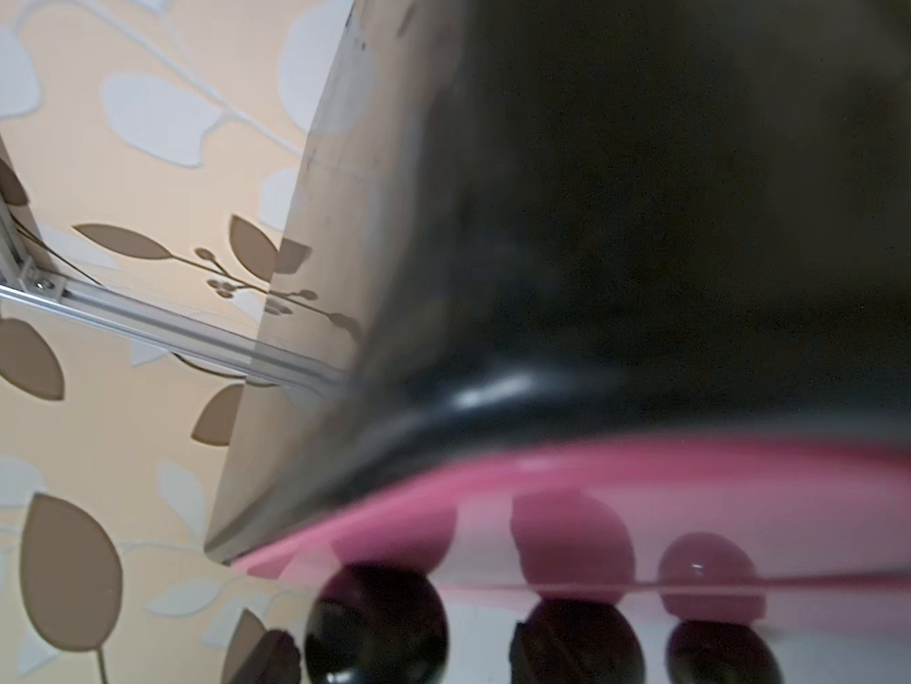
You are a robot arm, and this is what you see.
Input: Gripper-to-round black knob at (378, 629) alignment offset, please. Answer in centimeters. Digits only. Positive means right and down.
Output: (-0.4, -1.2)
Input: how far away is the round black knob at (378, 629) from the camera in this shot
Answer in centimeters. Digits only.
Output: 8.7
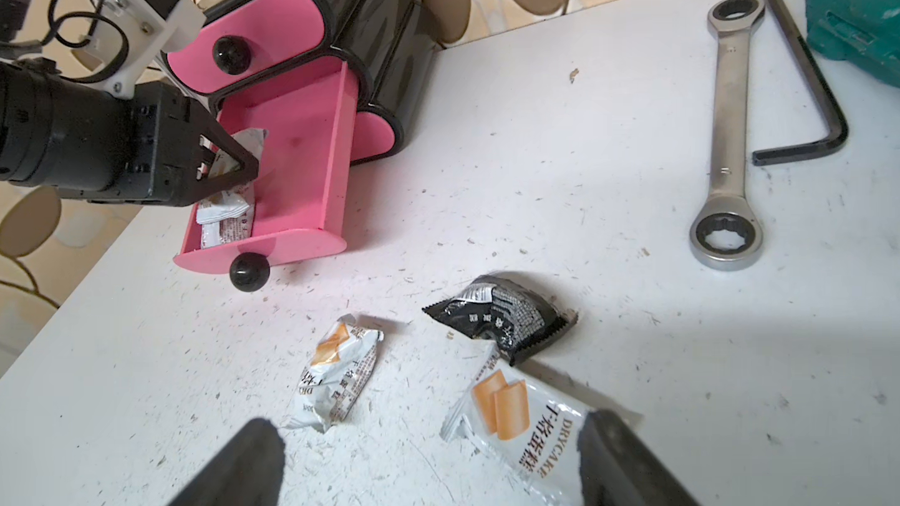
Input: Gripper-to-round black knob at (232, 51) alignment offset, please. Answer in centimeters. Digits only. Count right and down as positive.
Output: (-16.9, -3.6)
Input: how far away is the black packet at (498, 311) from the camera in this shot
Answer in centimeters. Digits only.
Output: 24.3
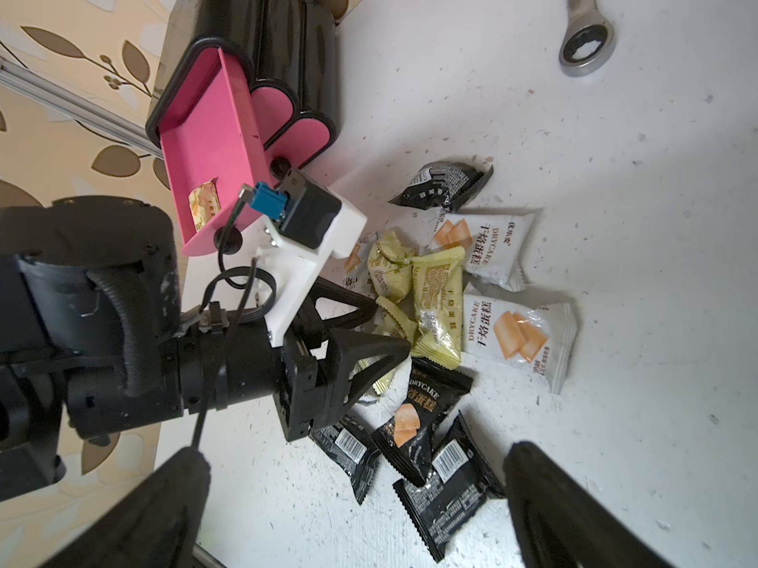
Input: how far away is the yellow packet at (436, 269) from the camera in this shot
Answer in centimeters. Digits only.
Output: 25.3
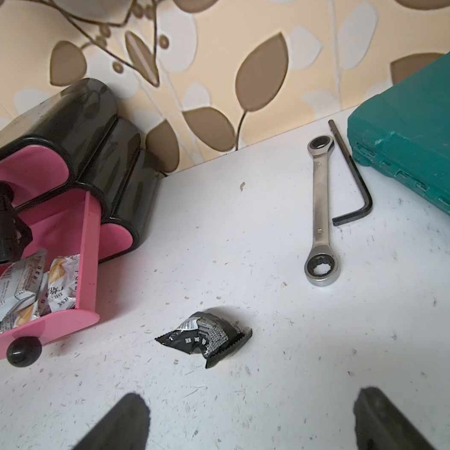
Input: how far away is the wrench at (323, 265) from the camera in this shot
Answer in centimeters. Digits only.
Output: 28.9
